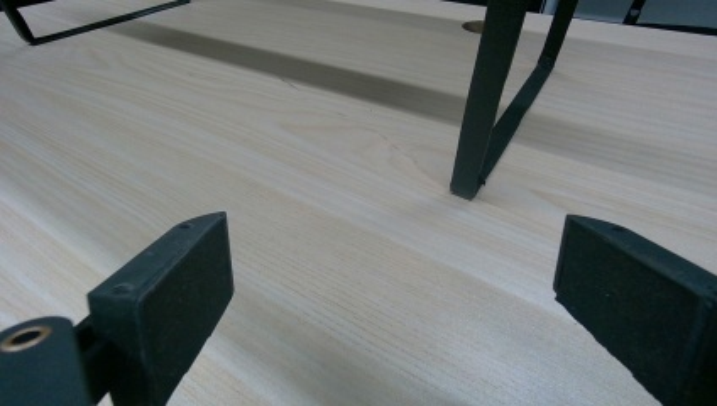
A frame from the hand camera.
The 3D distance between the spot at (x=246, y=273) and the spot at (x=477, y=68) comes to 3.3 inches.
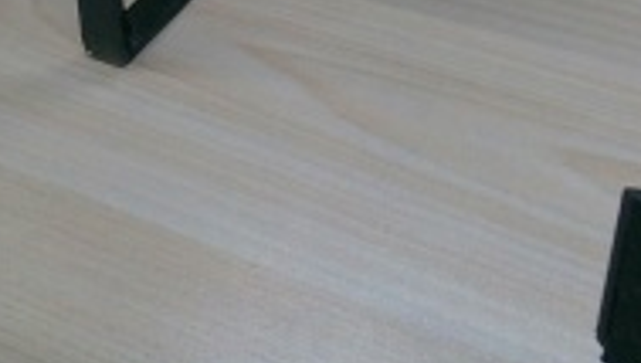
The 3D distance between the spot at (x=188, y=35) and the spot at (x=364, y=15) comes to 1.5 inches.
